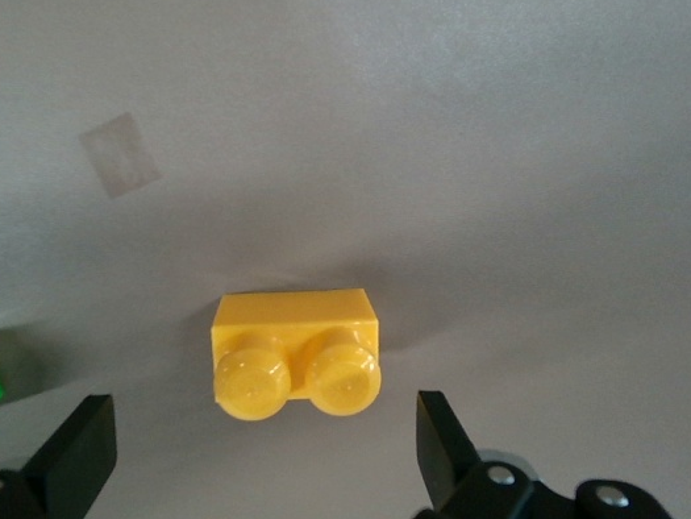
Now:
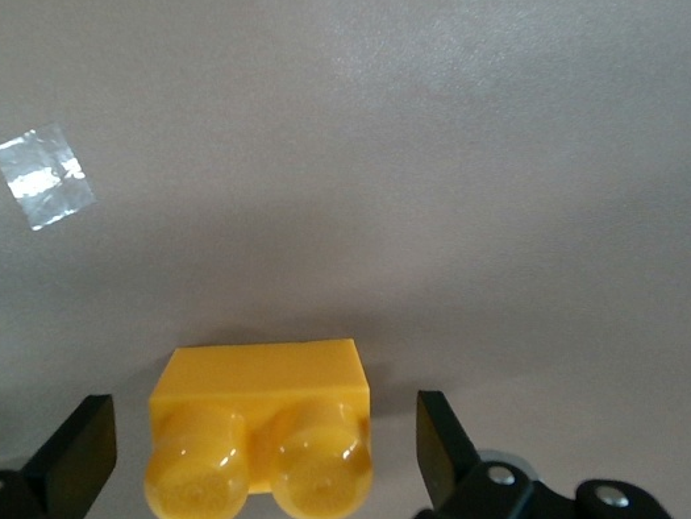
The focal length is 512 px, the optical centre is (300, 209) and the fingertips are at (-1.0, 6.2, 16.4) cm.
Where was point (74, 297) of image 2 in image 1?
[142, 253]
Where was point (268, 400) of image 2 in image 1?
[300, 329]
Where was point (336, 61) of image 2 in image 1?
[354, 67]
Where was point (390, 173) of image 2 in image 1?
[395, 157]
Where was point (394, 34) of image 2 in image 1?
[400, 46]
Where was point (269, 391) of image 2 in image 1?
[300, 323]
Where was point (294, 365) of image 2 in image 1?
[318, 306]
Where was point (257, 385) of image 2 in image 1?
[291, 318]
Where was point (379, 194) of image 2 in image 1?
[387, 173]
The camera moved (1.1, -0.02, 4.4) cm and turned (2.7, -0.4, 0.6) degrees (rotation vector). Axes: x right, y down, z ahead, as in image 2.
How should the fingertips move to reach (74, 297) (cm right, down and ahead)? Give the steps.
Same point in image 1: (142, 253)
Lens distortion: small
Corrected for the turn = (142, 253) rotated by (-2.7, 0.4, -0.6) degrees = (146, 279)
Disparity in x = 146 − 74 = 72 px
Pixels from centre = 146 − 300 = -154 px
Depth = (focal length × move right − pixels from centre × move ahead) / disparity = (512 × 1.1 − (-154) × 4.4) / 72 = (563.2 − (-677.6)) / 72 = 1240.8 / 72 = 17.2 cm
Right of the camera = (x − centre x) × depth / focal length = (74 − 300) × 17.2 / 512 = -7.6 cm
Down from the camera = (y − centre y) × depth / focal length = (297 − 209) × 17.2 / 512 = 3.0 cm
Offset = (right, down, depth) − fingertips = (-7.6, 3.0, 17.2) − (-1.0, 6.2, 16.4) = (-6.6, -3.2, 0.8) cm
Would closing now pinch that exact spot? no
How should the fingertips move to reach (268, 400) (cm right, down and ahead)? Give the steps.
Same point in image 1: (300, 329)
Lens distortion: small
Corrected for the turn = (300, 329) rotated by (-2.7, 0.4, -0.6) degrees = (305, 355)
Disparity in y = 355 − 400 = -45 px
Pixels from centre = 355 − 209 = 146 px
Depth = (focal length × move down − pixels from centre × move ahead) / disparity = (512 × (-0.02) − 146 × 4.4) / (-45) = (-10.24 − 642.4) / (-45) = -652.64 / (-45) = 14.5 cm
Right of the camera = (x − centre x) × depth / focal length = (268 − 300) × 14.5 / 512 = -0.9 cm
Down from the camera = (y − centre y) × depth / focal length = (400 − 209) × 14.5 / 512 = 5.4 cm
Offset = (right, down, depth) − fingertips = (-0.9, 5.4, 14.5) − (-1.0, 6.2, 16.4) = (0.1, -0.8, -1.9) cm
Would closing now pinch that exact spot? yes
